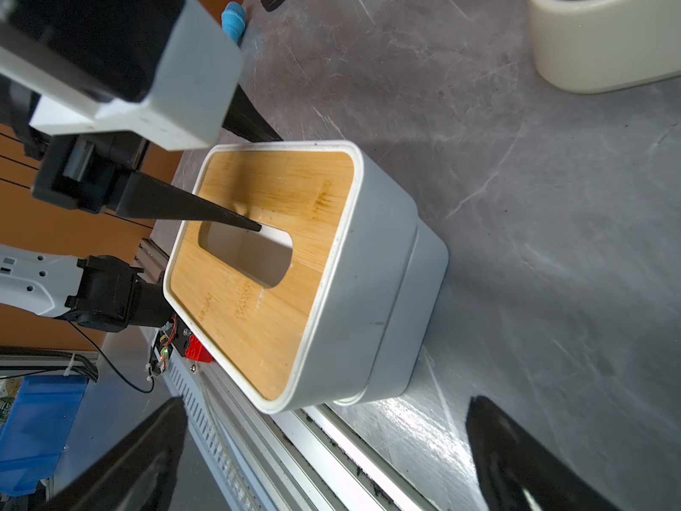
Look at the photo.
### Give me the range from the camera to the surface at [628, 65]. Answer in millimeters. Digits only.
163

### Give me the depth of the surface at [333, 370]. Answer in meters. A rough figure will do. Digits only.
0.14

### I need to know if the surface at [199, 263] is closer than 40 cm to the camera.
yep

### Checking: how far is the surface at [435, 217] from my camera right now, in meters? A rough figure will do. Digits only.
0.24

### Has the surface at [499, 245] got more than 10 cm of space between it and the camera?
yep

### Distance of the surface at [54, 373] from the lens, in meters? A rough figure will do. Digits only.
0.61

